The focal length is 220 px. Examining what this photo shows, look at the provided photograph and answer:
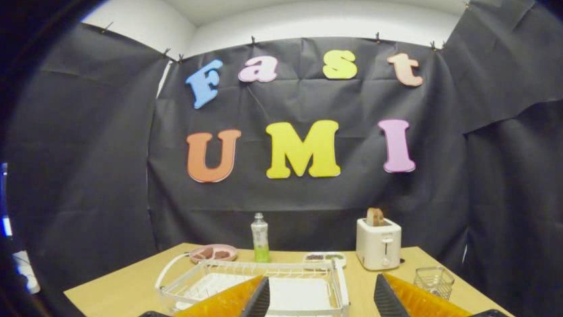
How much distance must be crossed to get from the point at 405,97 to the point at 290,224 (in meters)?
1.019

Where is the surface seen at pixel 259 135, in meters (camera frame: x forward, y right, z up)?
(1.149, -0.120, 0.141)

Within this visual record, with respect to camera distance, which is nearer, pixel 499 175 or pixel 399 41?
pixel 499 175

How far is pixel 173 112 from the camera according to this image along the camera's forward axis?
1.252 metres

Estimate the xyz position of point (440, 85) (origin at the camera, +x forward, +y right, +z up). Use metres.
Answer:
(0.985, 0.912, 0.576)

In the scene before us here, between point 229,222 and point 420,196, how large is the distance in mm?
1006

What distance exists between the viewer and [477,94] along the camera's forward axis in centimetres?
71.3

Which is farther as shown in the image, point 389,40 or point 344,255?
point 389,40

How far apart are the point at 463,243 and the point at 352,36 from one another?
165.7 cm

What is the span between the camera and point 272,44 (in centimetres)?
126.8

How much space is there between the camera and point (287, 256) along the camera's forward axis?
85.1 centimetres

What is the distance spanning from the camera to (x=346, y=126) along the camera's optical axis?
108.1 centimetres

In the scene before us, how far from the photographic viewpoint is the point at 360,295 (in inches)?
17.29

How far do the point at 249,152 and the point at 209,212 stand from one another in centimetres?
42.2

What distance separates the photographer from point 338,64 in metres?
1.162

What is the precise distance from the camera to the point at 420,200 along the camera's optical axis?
0.914 m

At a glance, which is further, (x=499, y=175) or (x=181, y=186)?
(x=181, y=186)
